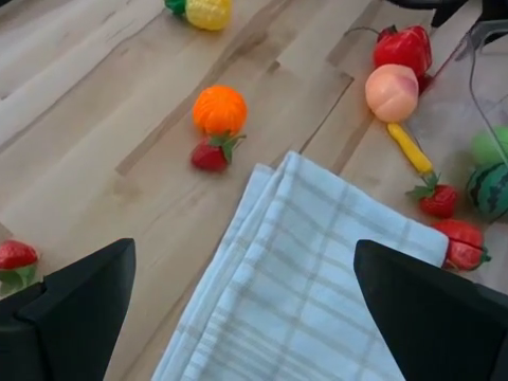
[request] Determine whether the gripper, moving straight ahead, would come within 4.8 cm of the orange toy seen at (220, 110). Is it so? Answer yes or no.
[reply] Yes.
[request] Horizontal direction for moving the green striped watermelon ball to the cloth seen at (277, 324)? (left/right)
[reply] Left.
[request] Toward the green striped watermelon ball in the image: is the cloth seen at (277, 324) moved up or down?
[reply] Up.
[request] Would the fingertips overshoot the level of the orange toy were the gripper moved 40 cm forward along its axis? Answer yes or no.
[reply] Yes.
